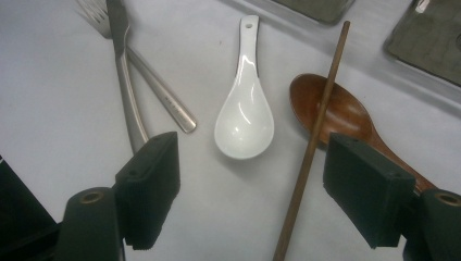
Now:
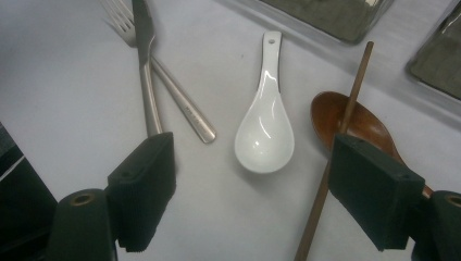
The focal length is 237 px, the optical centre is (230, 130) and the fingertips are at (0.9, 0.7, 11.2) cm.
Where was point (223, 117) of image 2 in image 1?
[203, 106]
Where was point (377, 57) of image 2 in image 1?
[355, 36]
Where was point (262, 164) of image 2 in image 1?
[243, 150]
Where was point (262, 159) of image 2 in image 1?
[242, 145]
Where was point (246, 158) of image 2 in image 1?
[226, 145]
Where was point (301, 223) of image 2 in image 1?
[284, 206]
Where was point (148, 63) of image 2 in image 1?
[124, 54]
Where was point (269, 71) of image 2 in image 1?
[247, 56]
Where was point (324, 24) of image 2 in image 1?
[302, 6]
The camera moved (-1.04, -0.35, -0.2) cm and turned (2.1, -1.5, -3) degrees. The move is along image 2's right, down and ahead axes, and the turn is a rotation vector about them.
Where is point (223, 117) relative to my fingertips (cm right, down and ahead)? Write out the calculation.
Same point in image 1: (203, 106)
Lens distortion: small
Corrected for the turn = (203, 106) rotated by (-2.1, 1.5, 3) degrees = (210, 114)
Disparity in x = 210 - 223 = -13 px
Pixels from centre = 210 - 230 = -20 px
Depth = (focal length · move right - pixels from centre · move ahead) / disparity = (237 · (-1.04) - (-20) · (-0.2)) / (-13) = (-246.48 - 4) / (-13) = -250.48 / (-13) = 19.3 cm
Right of the camera = (x - centre x) · depth / focal length = (223 - 230) · 19.3 / 237 = -0.6 cm
Down from the camera = (y - centre y) · depth / focal length = (117 - 130) · 19.3 / 237 = -1.1 cm
From the fingertips = (right, down, depth) - fingertips = (-0.6, -1.1, 19.3) - (0.9, 0.7, 11.2) = (-1.5, -1.8, 8.1) cm
Between the fingers? no
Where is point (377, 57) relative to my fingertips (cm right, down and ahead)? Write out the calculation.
Same point in image 1: (355, 36)
Lens distortion: small
Corrected for the turn = (355, 36) rotated by (-2.1, 1.5, 3) degrees = (366, 51)
Disparity in x = 366 - 377 = -11 px
Pixels from centre = 366 - 230 = 136 px
Depth = (focal length · move right - pixels from centre · move ahead) / disparity = (237 · (-1.04) - 136 · (-0.2)) / (-11) = (-246.48 - (-27.2)) / (-11) = -219.28 / (-11) = 19.9 cm
Right of the camera ≈ 12.5 cm
Down from the camera ≈ -6.2 cm
From the fingertips = (right, down, depth) - fingertips = (12.5, -6.2, 19.9) - (0.9, 0.7, 11.2) = (11.6, -6.9, 8.7) cm
Between the fingers? no
